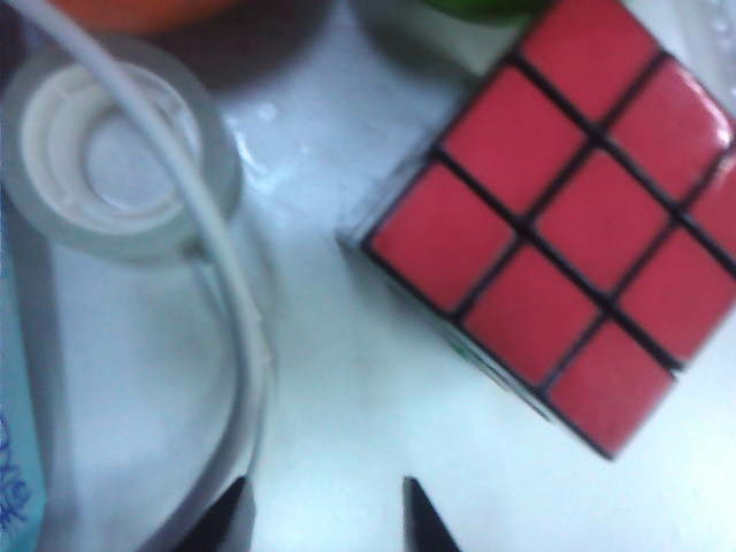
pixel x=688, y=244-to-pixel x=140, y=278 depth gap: 0.040 m
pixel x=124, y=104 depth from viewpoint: 0.106 m
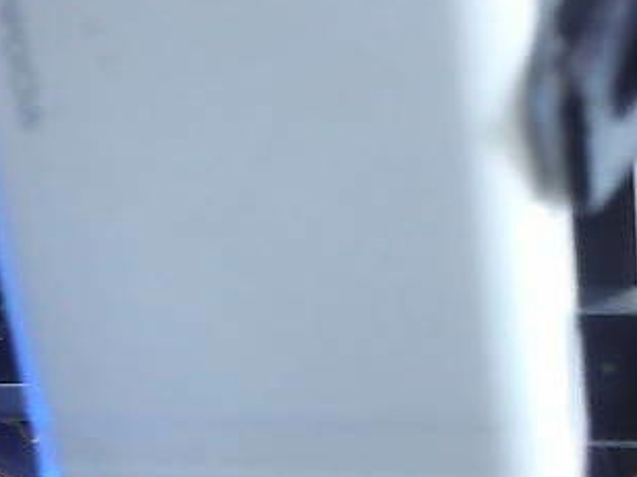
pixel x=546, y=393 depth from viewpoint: 0.072 m
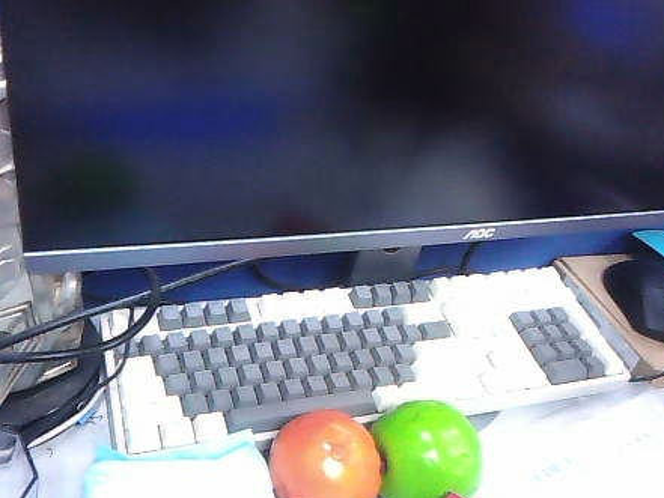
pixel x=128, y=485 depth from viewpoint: 0.417 m
